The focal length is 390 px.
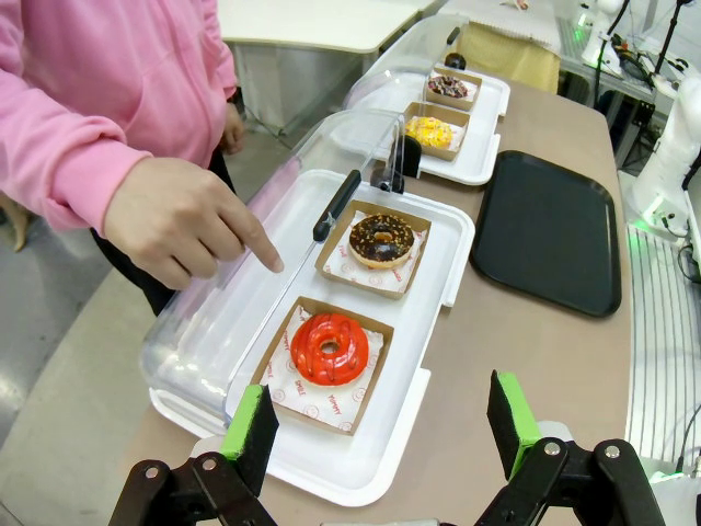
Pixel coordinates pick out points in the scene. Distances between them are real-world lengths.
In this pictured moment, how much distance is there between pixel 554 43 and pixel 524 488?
64.78 inches

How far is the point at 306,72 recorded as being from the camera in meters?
2.137

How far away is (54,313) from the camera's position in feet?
5.080

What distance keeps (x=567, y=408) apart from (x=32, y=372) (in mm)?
2027

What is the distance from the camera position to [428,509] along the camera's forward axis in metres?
0.387

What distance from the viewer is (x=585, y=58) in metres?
1.394

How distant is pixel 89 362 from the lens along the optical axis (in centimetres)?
141.5

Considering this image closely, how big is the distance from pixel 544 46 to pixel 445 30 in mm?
695

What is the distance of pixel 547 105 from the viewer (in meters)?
0.877

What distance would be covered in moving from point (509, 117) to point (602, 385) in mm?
635

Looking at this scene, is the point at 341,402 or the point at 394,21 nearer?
the point at 341,402

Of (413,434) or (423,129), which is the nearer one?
(413,434)

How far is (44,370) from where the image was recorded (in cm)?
137.0

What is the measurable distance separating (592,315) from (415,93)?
528 mm

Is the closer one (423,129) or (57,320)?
(423,129)

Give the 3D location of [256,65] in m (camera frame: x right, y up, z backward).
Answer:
(-0.582, 1.248, -1.977)

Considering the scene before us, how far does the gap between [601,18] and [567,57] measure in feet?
1.523

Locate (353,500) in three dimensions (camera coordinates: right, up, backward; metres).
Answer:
(-0.006, -0.225, -0.370)

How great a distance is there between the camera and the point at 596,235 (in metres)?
0.625

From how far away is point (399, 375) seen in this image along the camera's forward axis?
475 mm

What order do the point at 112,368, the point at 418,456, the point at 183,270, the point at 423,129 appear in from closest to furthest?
the point at 183,270 → the point at 418,456 → the point at 423,129 → the point at 112,368

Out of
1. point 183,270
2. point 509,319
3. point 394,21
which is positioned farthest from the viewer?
point 394,21

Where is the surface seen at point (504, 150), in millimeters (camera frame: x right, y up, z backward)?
(298, 272, -742)
